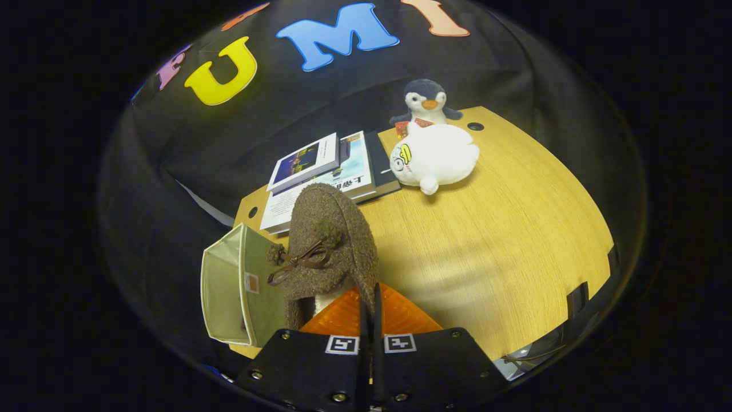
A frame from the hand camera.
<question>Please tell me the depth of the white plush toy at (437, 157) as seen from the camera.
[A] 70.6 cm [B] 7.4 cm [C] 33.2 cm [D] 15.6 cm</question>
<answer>C</answer>
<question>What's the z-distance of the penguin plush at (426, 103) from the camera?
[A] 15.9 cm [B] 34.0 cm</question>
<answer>B</answer>
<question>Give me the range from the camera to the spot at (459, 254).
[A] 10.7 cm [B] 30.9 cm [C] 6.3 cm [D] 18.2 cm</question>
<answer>B</answer>
